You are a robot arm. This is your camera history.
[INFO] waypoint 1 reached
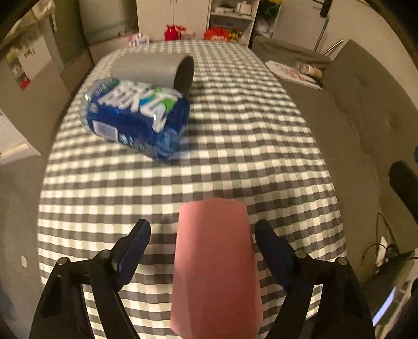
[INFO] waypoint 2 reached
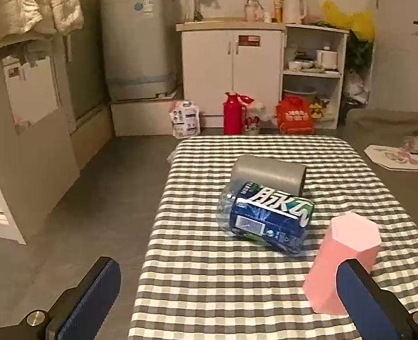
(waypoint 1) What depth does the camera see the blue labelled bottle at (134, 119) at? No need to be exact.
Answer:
Looks like 114 millimetres.
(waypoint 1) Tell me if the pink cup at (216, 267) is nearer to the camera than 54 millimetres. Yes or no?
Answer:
no
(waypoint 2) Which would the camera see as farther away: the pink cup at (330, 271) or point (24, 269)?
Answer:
I'd go with point (24, 269).
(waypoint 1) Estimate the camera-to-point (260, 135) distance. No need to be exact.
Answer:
Maybe 193 millimetres.
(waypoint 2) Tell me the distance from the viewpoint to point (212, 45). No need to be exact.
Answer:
Around 1786 millimetres.
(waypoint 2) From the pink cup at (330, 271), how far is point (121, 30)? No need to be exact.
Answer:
The distance is about 1922 millimetres.
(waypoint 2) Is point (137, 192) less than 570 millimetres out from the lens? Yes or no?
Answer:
no
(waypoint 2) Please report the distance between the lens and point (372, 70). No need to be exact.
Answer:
That's 1886 millimetres.
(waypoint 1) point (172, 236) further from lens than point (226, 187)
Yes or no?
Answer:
no
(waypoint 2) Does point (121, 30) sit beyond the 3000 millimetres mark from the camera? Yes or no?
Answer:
no
